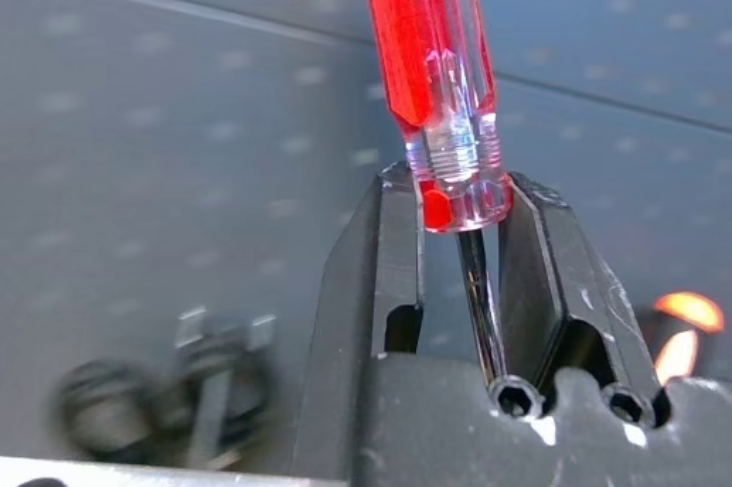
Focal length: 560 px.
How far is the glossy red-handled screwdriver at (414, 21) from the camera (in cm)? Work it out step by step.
Real size: about 2.2 cm
Edges: (374, 29), (481, 9)
Size in the image = sqrt((481 - 374)^2 + (29 - 9)^2) = 109 px
Distance from the camera = focal length * real size / size in the image = 560 * 2.2 / 109 = 11.3 cm
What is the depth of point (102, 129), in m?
0.183
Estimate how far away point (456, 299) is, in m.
0.227
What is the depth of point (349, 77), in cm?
19.1
